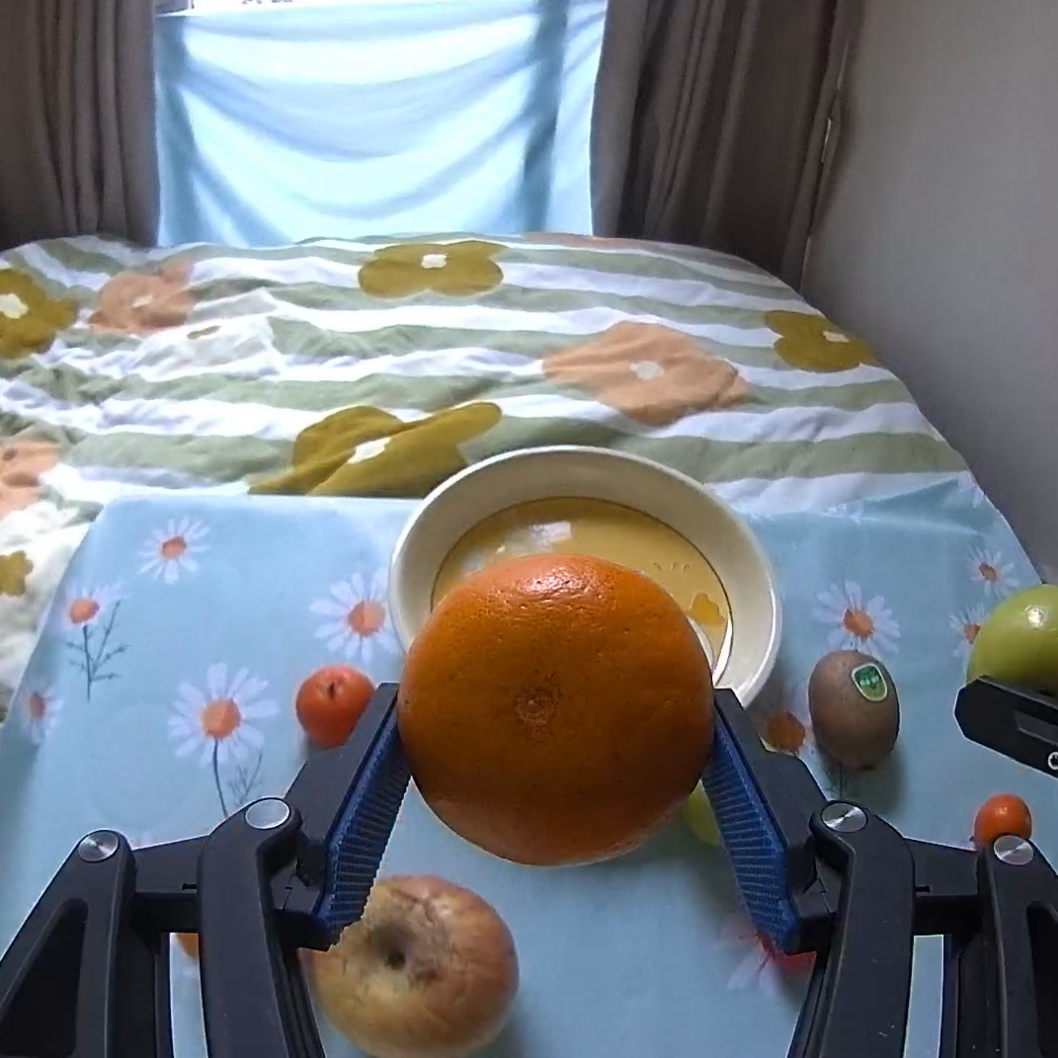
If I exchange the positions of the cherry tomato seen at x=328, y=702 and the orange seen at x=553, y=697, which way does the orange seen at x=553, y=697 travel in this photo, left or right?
Left

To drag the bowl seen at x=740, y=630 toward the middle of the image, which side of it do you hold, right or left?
Left

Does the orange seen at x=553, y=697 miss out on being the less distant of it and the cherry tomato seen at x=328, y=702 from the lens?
No

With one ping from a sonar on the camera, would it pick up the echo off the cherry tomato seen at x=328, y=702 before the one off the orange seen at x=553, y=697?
No

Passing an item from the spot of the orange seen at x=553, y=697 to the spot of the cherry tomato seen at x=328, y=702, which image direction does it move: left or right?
Left

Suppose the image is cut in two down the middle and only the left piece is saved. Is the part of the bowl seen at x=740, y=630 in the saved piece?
No

